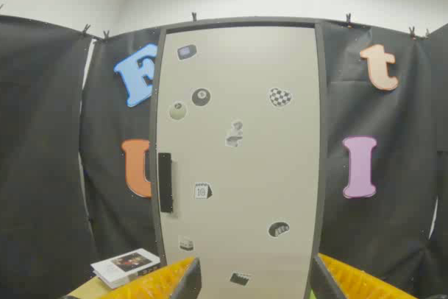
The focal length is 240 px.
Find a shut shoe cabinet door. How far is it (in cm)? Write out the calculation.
Pixel: (243, 164)
Opposite edges: (152, 160), (325, 167)
Size in pixels = sqrt((325 - 152)^2 + (167 - 160)^2) = 173 px
True size ≈ 33.3 cm
Depth = focal length * true size / size in pixels = 240 * 33.3 / 173 = 46.2 cm
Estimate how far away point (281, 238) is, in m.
0.441
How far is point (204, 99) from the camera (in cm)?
42.9
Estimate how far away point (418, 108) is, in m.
0.873
